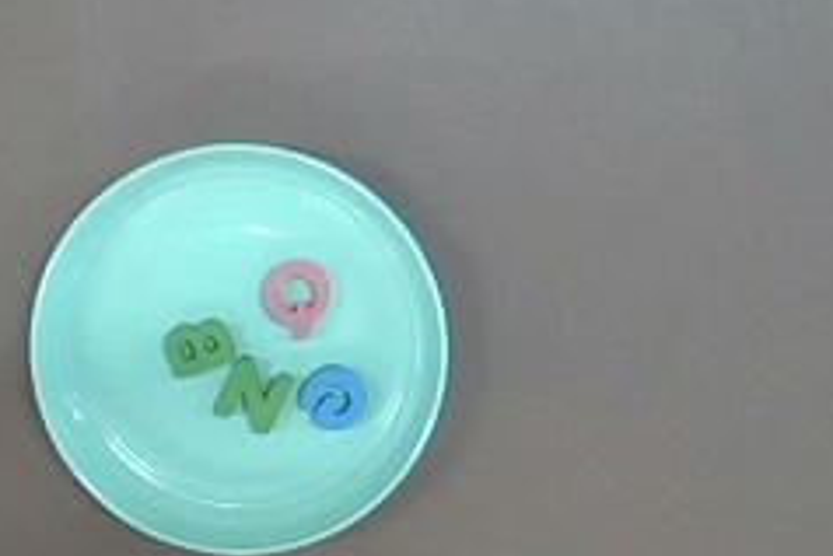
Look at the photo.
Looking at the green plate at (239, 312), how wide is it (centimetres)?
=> My estimate is 19.7 centimetres.
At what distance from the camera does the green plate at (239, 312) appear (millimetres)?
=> Roughly 662 millimetres.
